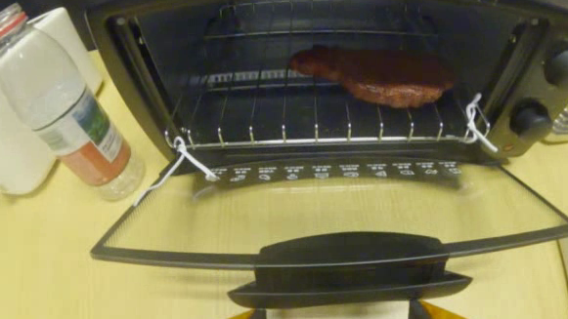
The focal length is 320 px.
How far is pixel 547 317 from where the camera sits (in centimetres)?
14.8

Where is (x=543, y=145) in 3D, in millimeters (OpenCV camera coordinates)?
(282, -22, 258)

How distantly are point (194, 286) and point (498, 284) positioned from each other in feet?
0.76

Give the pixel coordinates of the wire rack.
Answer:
[309, 108]

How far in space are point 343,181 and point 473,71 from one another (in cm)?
14.5

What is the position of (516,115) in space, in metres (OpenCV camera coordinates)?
(0.171, -0.041, 0.185)

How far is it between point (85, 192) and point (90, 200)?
0.050 feet

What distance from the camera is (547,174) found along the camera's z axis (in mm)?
234

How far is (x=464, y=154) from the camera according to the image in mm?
233

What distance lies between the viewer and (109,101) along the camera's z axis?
0.38 metres

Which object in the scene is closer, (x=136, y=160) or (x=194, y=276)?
(x=194, y=276)

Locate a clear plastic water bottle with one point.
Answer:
(60, 108)

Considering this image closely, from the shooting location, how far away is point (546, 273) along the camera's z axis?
0.17m

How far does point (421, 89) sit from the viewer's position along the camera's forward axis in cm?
21.4

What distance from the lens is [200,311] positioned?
0.646 ft

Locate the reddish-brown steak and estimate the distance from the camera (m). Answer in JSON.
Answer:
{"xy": [377, 75], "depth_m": 0.225}

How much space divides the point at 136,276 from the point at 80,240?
0.267 feet

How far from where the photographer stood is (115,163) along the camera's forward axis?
10.03 inches

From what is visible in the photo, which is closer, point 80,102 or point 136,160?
point 80,102
